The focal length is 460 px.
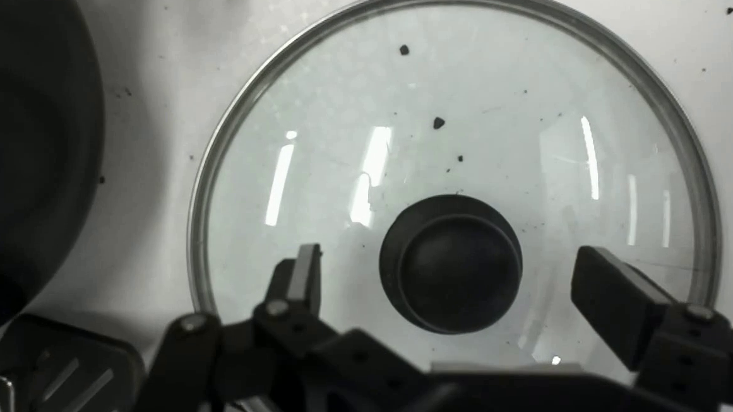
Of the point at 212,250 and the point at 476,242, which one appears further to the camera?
the point at 212,250

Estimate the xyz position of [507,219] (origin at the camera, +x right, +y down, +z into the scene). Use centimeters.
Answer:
(6.9, 0.7, 22.6)

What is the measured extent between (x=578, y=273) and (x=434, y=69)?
117mm

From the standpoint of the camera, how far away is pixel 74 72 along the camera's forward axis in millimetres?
201

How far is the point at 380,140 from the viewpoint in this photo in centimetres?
22.9

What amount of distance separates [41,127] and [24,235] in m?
0.047

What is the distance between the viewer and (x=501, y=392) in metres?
0.090

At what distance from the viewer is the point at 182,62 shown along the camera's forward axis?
9.20 inches

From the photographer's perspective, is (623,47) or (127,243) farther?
(127,243)

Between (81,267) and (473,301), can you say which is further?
(81,267)

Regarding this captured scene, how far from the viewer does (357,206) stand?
0.759 ft

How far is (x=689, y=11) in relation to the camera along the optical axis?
21.4 cm

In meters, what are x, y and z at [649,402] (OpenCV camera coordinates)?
(0.047, 0.033, 0.077)

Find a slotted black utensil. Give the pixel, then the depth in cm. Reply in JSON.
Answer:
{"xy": [80, 385], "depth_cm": 22.1}

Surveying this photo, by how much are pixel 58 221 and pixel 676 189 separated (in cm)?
28.8

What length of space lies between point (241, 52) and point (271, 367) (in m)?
0.171

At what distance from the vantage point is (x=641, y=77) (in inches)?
8.49

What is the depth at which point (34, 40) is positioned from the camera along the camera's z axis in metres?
0.178
